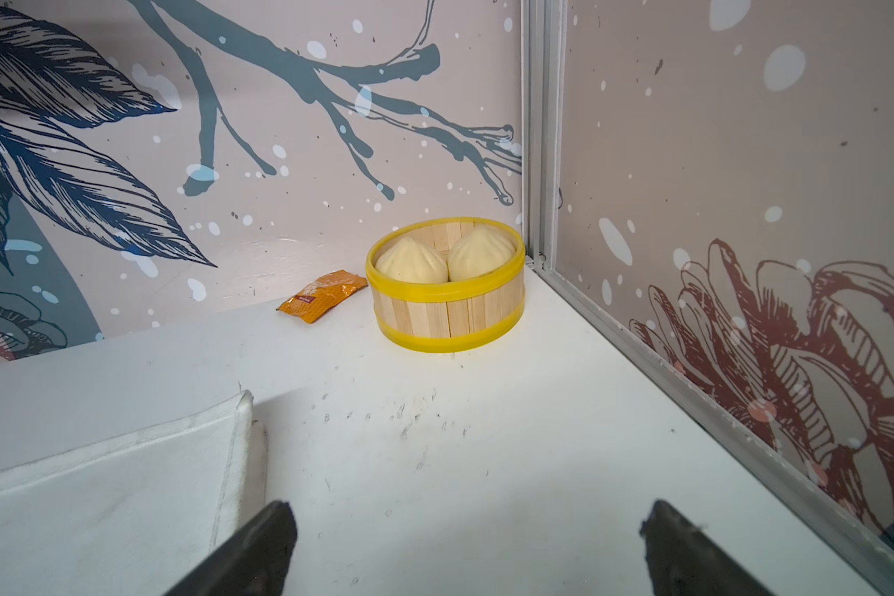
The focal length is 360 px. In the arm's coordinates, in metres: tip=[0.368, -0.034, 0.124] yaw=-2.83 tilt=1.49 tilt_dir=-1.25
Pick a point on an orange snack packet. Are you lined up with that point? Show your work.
Orange snack packet: pixel (333, 288)
Spot straight below the gripper: below the image
Error right in the image: about -0.170 m
Error up in the image: about 0.331 m
Image right, in the arm's axes = (cos(yaw), sin(yaw)) = (cos(-2.83), sin(-2.83)) = (-0.952, -0.307)
Image up, in the arm's axes = (-sin(yaw), cos(yaw)) = (0.307, -0.952)
Move = error right * image right + error up * image up = -0.170 * (-0.952, -0.307) + 0.331 * (0.307, -0.952) = (0.263, -0.263) m
Goal = tip + move = (0.368, -0.034) + (0.263, -0.263) = (0.631, -0.297) m
Length of the move = sqrt(0.263^2 + (-0.263)^2) = 0.372 m
Lined up (within 0.02 m)? 0.372 >= 0.02, so no
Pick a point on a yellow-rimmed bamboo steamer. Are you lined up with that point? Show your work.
Yellow-rimmed bamboo steamer: pixel (443, 316)
Spot straight below the gripper: below the image
Error right in the image: about -0.026 m
Error up in the image: about 0.220 m
Image right, in the arm's axes = (cos(yaw), sin(yaw)) = (cos(-2.83), sin(-2.83)) = (-0.952, -0.307)
Image up, in the arm's axes = (-sin(yaw), cos(yaw)) = (0.307, -0.952)
Move = error right * image right + error up * image up = -0.026 * (-0.952, -0.307) + 0.220 * (0.307, -0.952) = (0.092, -0.201) m
Goal = tip + move = (0.368, -0.034) + (0.092, -0.201) = (0.460, -0.235) m
Length of the move = sqrt(0.092^2 + (-0.201)^2) = 0.221 m
Lined up (within 0.02 m)? 0.221 >= 0.02, so no
